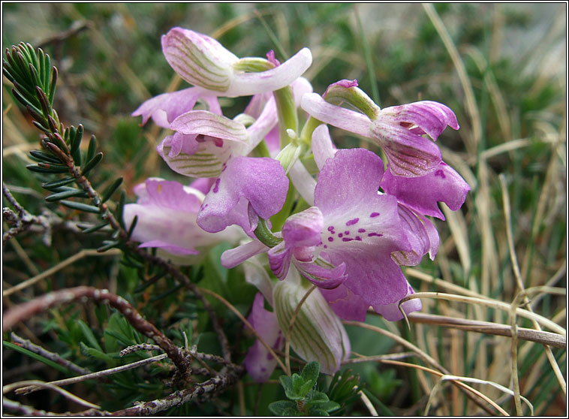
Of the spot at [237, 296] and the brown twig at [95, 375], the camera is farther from the spot at [237, 296].
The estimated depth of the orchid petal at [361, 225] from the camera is 78 mm.
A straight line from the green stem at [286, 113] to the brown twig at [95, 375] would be 40 mm long.
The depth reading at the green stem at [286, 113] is 90 mm.
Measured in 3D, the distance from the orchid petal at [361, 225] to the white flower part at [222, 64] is 28 mm.
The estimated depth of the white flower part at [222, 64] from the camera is 87 mm.
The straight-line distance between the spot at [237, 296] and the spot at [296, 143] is 24 mm.
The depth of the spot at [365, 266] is 80 mm.
